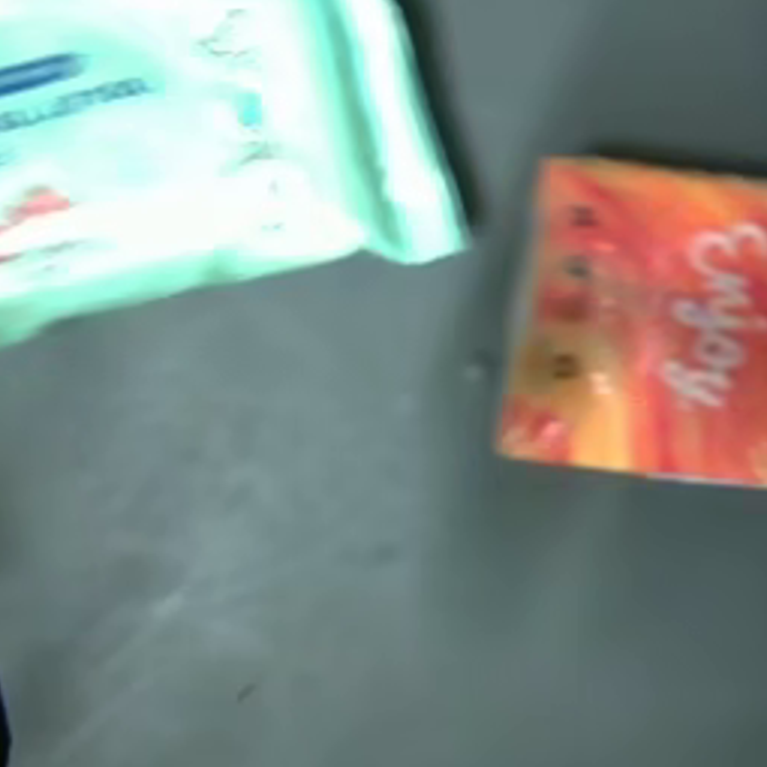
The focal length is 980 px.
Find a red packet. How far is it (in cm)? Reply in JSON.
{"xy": [738, 299], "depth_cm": 16.2}
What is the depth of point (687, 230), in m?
0.162
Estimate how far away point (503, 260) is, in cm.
19.4
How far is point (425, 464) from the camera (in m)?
0.198
